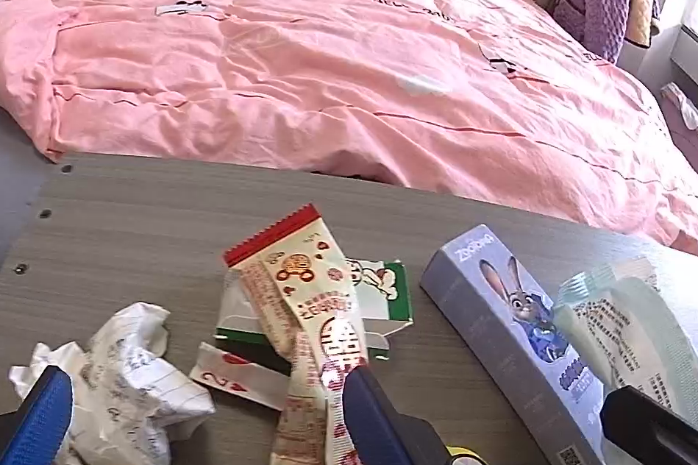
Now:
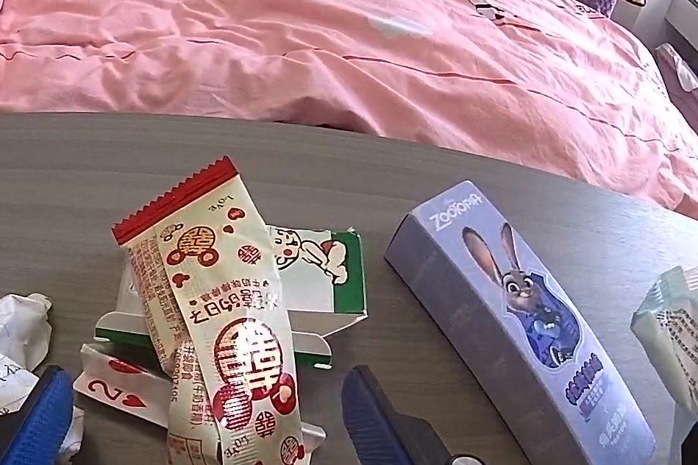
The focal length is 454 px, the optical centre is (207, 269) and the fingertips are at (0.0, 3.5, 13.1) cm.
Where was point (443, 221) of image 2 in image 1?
[465, 254]
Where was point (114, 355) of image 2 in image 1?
[228, 349]
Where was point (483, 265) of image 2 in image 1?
[495, 288]
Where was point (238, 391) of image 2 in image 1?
[336, 365]
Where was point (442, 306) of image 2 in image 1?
[463, 319]
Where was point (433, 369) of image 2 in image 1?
[457, 369]
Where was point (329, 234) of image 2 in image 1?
[382, 264]
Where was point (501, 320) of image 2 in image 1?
[509, 328]
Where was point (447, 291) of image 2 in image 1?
[468, 308]
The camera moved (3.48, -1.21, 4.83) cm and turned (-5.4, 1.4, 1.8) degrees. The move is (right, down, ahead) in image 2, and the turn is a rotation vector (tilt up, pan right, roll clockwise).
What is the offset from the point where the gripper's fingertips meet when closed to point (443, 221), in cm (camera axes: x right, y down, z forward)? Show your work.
Same point in image 1: (465, 254)
Lens distortion: too large to triangulate
Depth by eye: about 15.8 cm
Right of the camera: about 9.2 cm
Down from the camera: about -1.9 cm
From the fingertips = (right, down, depth) - fingertips = (9.2, -1.9, 15.8) - (0.0, 3.5, 13.1) = (9.2, -5.4, 2.7) cm
If I closed now, would that point be between the fingertips? no
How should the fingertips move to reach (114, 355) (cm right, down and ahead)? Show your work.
Same point in image 1: (228, 349)
Lens distortion: small
With the camera's turn undone = (228, 349) rotated by (5.4, -1.4, -1.8) degrees = (219, 305)
Shift in x = 219 - 114 = 105 px
Pixels from centre = 219 - 207 = 12 px
Depth = (focal length * move right - pixels from centre * move ahead) / shift = (454 * 3.48 - 12 * 4.83) / 105 = (1579.92 - 57.96) / 105 = 1521.96 / 105 = 14.5 cm
Right of the camera = (x - centre x) * depth / focal length = (114 - 207) * 14.5 / 454 = -3.0 cm
Down from the camera = (y - centre y) * depth / focal length = (355 - 269) * 14.5 / 454 = 2.7 cm
From the fingertips = (right, down, depth) - fingertips = (-3.0, 2.7, 14.5) - (0.0, 3.5, 13.1) = (-3.0, -0.8, 1.4) cm
If I closed now, would that point be between the fingertips? no
